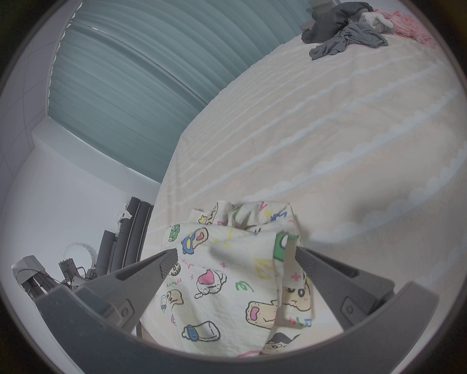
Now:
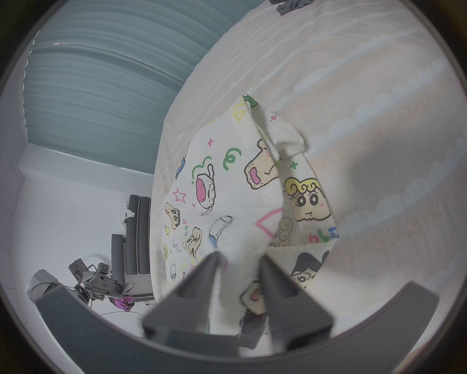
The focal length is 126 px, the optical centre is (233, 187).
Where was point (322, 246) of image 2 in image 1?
[296, 331]
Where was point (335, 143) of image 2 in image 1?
[335, 246]
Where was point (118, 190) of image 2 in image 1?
[120, 189]
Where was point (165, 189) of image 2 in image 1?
[168, 215]
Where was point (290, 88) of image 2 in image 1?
[309, 166]
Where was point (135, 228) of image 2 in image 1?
[129, 230]
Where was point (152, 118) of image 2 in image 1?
[170, 129]
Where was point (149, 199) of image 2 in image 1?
[149, 205]
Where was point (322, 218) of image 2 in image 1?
[303, 310]
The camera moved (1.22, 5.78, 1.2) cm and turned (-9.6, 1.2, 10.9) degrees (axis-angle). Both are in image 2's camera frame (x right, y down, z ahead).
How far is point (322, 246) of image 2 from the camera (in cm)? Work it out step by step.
In image 1: (296, 331)
Lens distortion: too large to triangulate
Depth by eye ≈ 7.4 cm
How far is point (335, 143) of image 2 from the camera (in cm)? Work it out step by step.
In image 1: (335, 246)
Lens distortion: too large to triangulate
Depth by eye ≈ 8.8 cm
